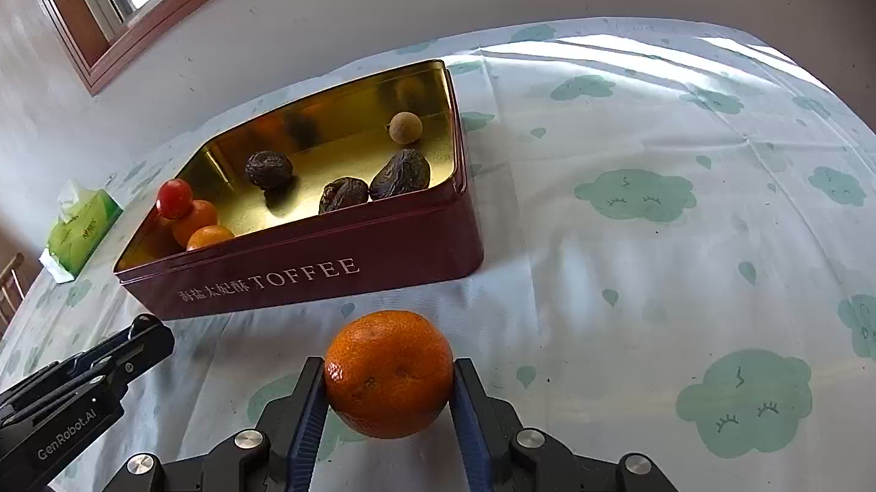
Q: For a two-finger grasp, how wide is the tangerine? Use centimetres.
A: 3.8 centimeters
Q: In this image, which is closer: the tangerine or the tin?
A: the tangerine
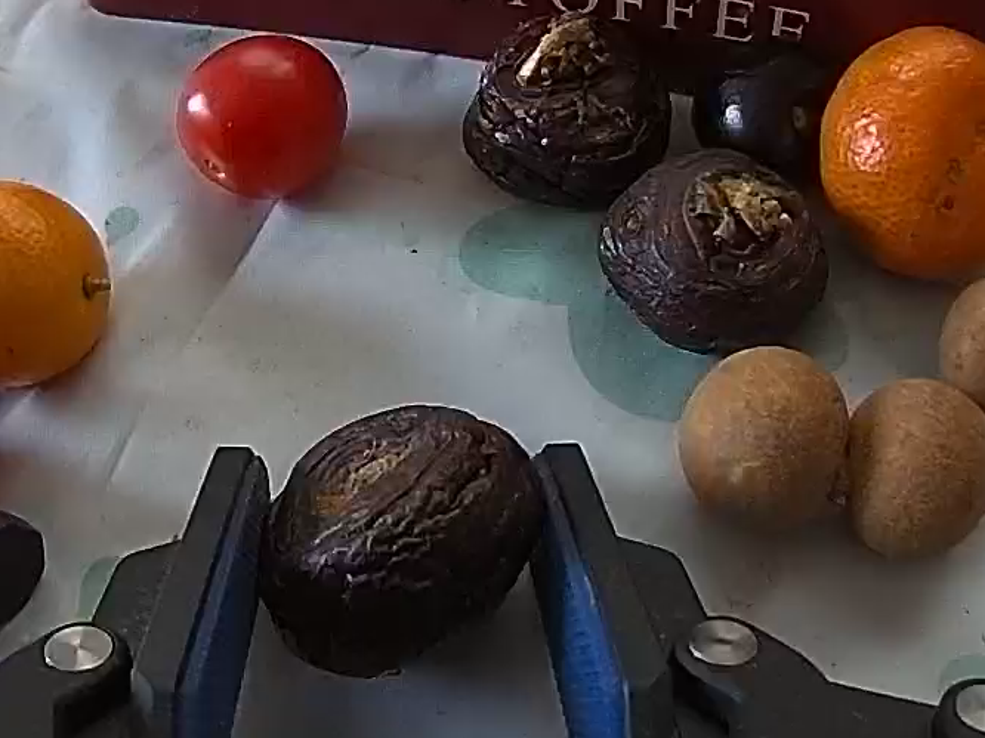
Q: For a two-finger grasp, how wide is the wrinkled dark fruit? Use centimetres.
A: 3.7 centimeters
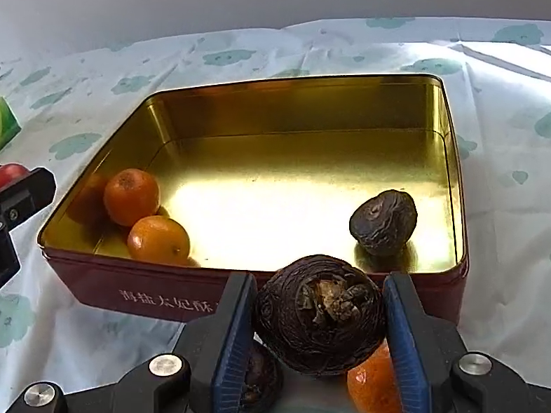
Q: For a two-finger grasp, how wide is the small dark wrinkled fruit at (383, 222)? Use centimetres.
A: 3.7 centimeters
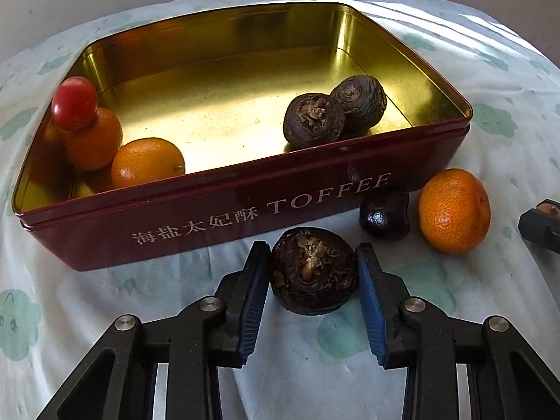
Q: For a two-finger grasp, how wide is the small black chestnut? Use centimetres.
A: 2.3 centimeters
